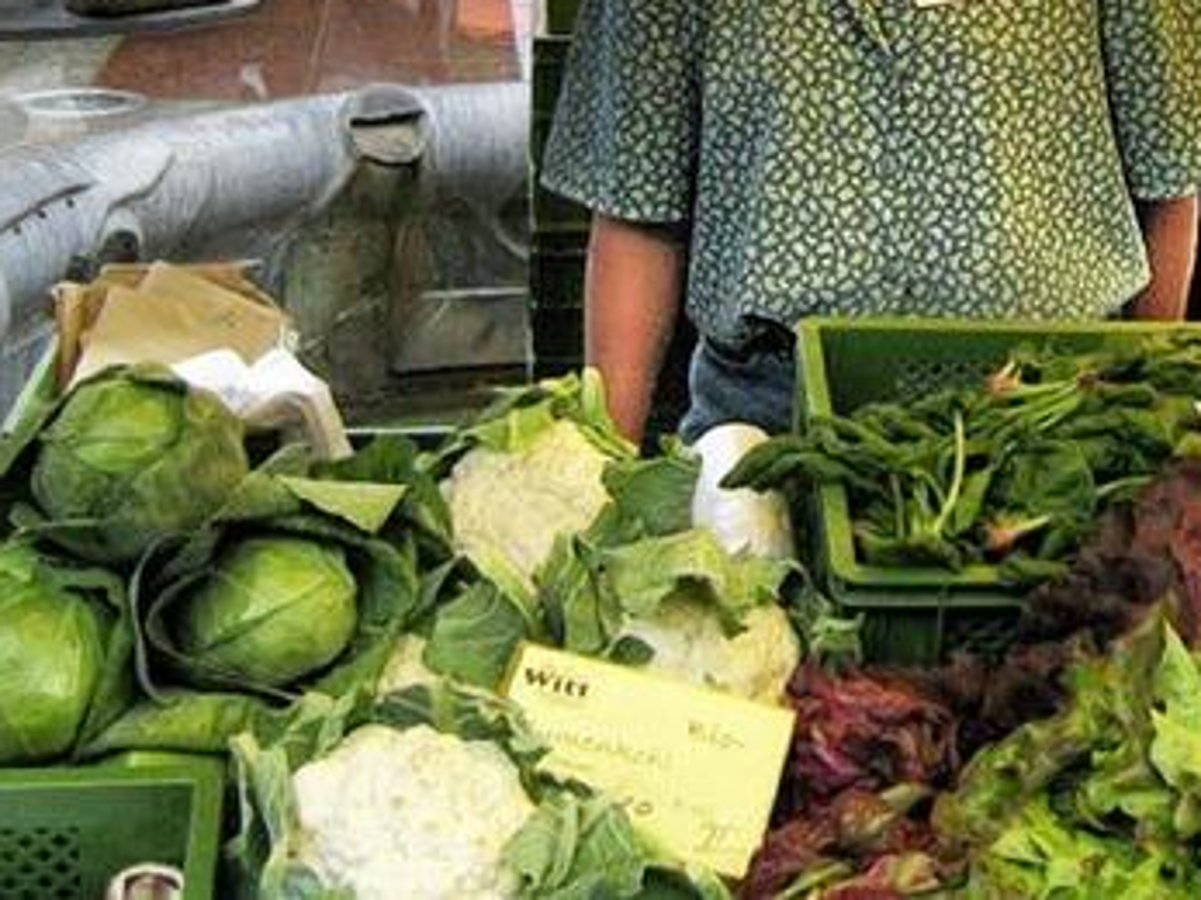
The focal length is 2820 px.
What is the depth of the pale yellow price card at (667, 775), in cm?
215.8
